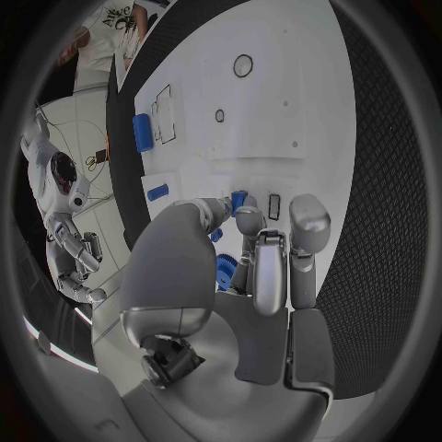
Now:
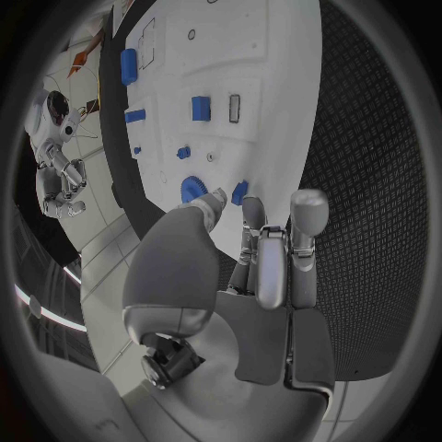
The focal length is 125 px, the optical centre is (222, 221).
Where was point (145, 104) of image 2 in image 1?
[167, 179]
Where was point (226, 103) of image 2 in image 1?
[265, 201]
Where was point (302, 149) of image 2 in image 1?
[332, 239]
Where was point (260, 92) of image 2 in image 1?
[299, 194]
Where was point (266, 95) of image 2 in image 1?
[304, 194]
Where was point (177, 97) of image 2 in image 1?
[206, 181]
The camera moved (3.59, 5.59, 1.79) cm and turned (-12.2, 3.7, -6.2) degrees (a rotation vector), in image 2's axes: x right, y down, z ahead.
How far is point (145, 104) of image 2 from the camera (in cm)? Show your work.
Same point in image 1: (167, 179)
Lens distortion: too large to triangulate
Estimated depth ≈ 15.5 cm
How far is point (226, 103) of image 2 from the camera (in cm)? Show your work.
Same point in image 1: (265, 201)
Lens distortion: too large to triangulate
Estimated depth ≈ 10.4 cm
